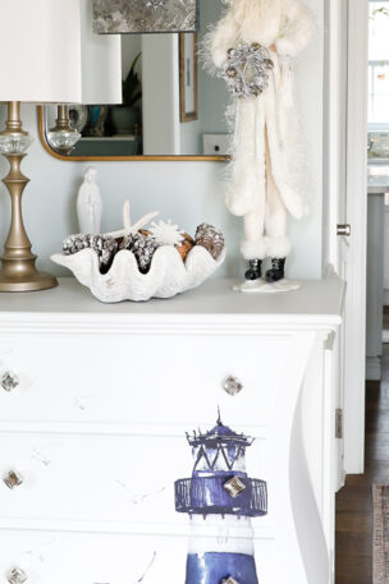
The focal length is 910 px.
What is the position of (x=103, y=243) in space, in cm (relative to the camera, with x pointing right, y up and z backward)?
(-18, 10, -188)

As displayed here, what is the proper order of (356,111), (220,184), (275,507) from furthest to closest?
1. (356,111)
2. (220,184)
3. (275,507)

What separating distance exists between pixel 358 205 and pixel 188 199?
1305mm

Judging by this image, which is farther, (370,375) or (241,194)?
(370,375)

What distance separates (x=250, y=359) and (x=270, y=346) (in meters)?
0.05

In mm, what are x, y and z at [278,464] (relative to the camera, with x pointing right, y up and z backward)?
(163, -331, -1776)

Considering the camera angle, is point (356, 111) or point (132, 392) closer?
point (132, 392)

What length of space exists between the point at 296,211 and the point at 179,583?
2.62 ft

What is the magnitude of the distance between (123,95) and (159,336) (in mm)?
669

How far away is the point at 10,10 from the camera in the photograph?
6.04ft

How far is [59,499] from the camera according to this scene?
189cm

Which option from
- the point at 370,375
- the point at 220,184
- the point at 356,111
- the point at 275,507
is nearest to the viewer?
the point at 275,507

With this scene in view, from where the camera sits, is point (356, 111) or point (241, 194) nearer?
point (241, 194)

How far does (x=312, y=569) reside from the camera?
74.2 inches

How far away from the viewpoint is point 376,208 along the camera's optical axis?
432 cm

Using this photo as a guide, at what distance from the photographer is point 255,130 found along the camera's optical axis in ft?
6.37

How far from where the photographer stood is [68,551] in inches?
74.8

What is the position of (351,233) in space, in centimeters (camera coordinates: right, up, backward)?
(58, 22, -332)

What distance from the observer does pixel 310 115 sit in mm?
2087

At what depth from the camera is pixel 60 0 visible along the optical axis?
188cm

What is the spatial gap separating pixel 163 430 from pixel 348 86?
1852mm

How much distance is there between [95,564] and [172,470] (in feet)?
0.83

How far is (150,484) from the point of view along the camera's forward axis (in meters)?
1.85
